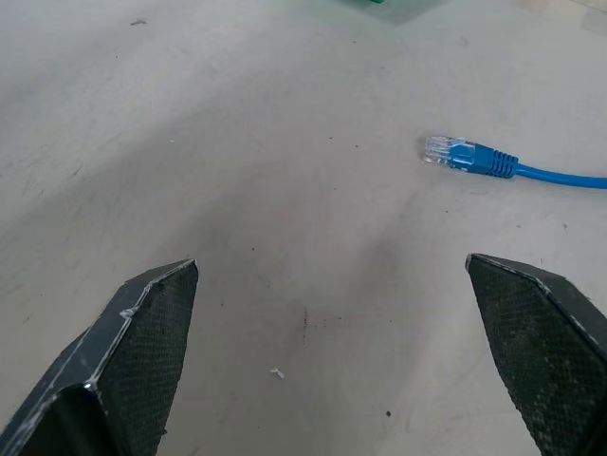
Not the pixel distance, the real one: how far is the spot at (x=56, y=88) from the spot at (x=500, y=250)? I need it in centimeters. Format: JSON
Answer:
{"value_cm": 21.4}
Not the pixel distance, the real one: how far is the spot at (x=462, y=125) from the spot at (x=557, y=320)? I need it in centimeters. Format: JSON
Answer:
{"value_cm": 13.4}
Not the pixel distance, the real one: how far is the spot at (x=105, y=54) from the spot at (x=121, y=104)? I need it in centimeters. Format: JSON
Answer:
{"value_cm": 4.4}
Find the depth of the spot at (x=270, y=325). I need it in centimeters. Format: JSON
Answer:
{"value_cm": 12.1}
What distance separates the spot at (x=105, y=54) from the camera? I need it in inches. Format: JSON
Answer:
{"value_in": 7.7}
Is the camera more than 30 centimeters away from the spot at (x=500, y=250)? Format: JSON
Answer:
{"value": false}
